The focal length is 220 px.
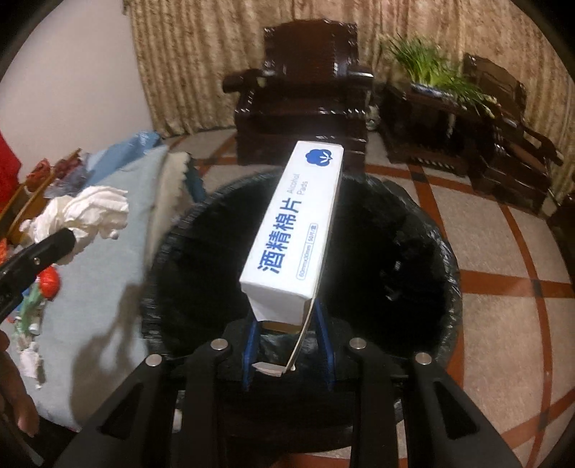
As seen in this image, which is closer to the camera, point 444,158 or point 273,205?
point 273,205

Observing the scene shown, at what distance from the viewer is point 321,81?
4.251 feet

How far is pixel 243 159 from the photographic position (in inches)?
53.14

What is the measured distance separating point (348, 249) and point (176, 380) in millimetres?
316

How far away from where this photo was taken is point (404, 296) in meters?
0.245

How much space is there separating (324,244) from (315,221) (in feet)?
0.042

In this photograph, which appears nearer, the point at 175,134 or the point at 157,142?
the point at 157,142

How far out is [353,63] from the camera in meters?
1.142

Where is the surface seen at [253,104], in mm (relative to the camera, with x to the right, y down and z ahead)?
(-206, -850, 1128)

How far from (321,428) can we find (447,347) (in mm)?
124

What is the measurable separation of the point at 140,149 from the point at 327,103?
3.613ft

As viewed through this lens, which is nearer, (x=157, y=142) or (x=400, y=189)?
(x=400, y=189)

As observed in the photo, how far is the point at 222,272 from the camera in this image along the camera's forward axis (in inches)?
12.31

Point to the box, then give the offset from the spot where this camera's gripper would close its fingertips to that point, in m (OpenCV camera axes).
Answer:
[295, 238], offset (0.002, -0.040, -0.031)

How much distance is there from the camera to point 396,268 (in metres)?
0.260

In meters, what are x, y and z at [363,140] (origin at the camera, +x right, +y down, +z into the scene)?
(0.412, -0.572, 1.059)

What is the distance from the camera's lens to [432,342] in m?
0.157

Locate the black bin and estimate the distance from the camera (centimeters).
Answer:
[424,252], 21.9 centimeters

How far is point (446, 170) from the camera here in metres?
1.221
